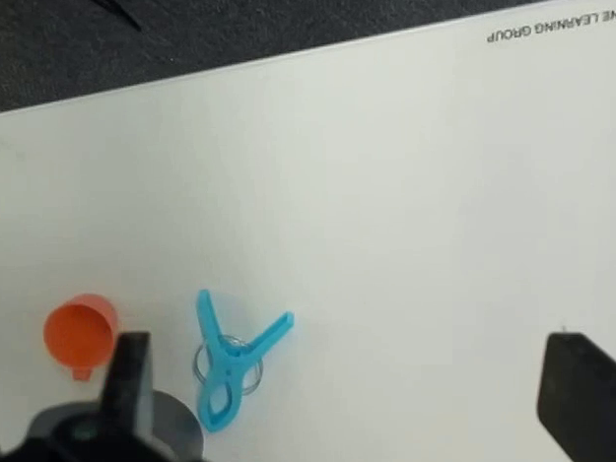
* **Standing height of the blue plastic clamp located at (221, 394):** 2.4 cm
